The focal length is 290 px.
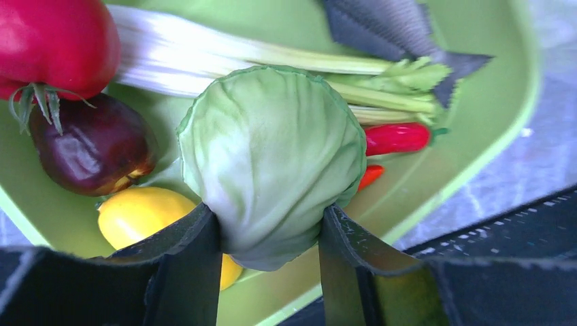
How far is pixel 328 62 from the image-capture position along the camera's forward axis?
23.7cm

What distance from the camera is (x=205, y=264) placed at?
3.85 inches

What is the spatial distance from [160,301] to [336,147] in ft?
0.264

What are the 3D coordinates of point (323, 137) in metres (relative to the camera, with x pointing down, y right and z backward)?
(-0.011, 0.014, -0.116)

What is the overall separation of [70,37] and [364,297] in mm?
179

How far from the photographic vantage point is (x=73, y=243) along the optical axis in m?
0.193

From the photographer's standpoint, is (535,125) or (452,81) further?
(535,125)

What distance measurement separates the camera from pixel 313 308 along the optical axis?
0.951ft

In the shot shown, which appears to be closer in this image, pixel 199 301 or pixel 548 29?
pixel 199 301

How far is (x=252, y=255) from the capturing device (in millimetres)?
124

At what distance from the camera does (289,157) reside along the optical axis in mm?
112

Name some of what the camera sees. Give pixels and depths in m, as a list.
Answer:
- pale green cabbage [272,157]: 0.111 m
- red tomato [54,41]: 0.143 m

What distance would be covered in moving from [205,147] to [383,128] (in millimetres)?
178

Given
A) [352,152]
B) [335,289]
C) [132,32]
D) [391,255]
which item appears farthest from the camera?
[132,32]

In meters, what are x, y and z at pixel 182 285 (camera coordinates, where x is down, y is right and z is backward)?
(0.032, -0.028, -0.077)

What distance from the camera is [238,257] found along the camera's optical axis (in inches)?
4.99

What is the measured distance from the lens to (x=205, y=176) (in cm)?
11.4

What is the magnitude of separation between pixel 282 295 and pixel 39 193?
17.9cm
